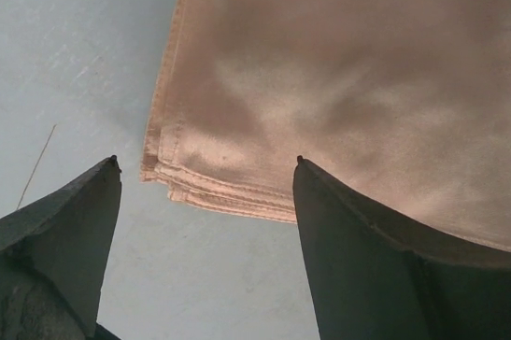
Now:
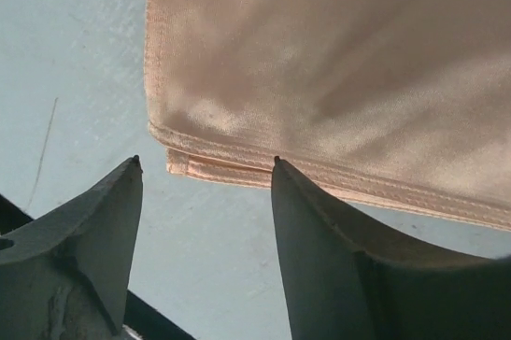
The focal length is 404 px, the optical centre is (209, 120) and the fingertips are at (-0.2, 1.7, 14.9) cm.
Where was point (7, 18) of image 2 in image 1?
[12, 38]
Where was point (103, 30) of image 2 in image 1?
[119, 58]
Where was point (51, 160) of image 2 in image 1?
[37, 190]
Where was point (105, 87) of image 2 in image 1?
[111, 115]
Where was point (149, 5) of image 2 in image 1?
[171, 37]
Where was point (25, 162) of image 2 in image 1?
[4, 193]
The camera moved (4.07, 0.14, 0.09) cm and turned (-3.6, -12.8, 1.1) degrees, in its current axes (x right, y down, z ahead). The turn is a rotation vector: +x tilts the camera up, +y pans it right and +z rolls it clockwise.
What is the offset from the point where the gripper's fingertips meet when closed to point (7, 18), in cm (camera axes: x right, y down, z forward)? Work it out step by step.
In image 1: (12, 38)
Lens distortion: small
With the camera's turn undone = (12, 38) rotated by (3.6, 12.8, -1.1) degrees = (111, 21)
Parallax in x = 111 − 7 = 104 px
Pixels from centre = 111 − 209 = -98 px
Depth = (focal length × move right − pixels from centre × move ahead) ÷ parallax = (404 × 4.07 − (-98) × 0.09) ÷ 104 = (1644.28 − (-8.82)) ÷ 104 = 1653.1 ÷ 104 = 15.9 cm
Right of the camera = (x − centre x) × depth ÷ focal length = (7 − 209) × 15.9 ÷ 404 = -8.0 cm
Down from the camera = (y − centre y) × depth ÷ focal length = (18 − 120) × 15.9 ÷ 404 = -4.0 cm
From the fingertips = (right, down, depth) − fingertips = (-8.0, -4.0, 15.9) − (-0.2, 1.7, 14.9) = (-7.8, -5.7, 1.0) cm
If I closed now, would that point be between the fingertips? no
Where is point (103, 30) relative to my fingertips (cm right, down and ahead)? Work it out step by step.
In image 1: (119, 58)
Lens distortion: small
With the camera's turn undone = (119, 58) rotated by (3.6, 12.8, -1.1) degrees = (209, 34)
Parallax in x = 209 − 103 = 106 px
Pixels from centre = 209 − 209 = 0 px
Depth = (focal length × move right − pixels from centre × move ahead) ÷ parallax = (404 × 4.07 − 0 × 0.09) ÷ 106 = (1644.28 − 0) ÷ 106 = 1644.28 ÷ 106 = 15.5 cm
Right of the camera = (x − centre x) × depth ÷ focal length = (103 − 209) × 15.5 ÷ 404 = -4.1 cm
Down from the camera = (y − centre y) × depth ÷ focal length = (30 − 120) × 15.5 ÷ 404 = -3.5 cm
From the fingertips = (right, down, depth) − fingertips = (-4.1, -3.5, 15.5) − (-0.2, 1.7, 14.9) = (-3.9, -5.2, 0.6) cm
If I closed now, would that point be between the fingertips? no
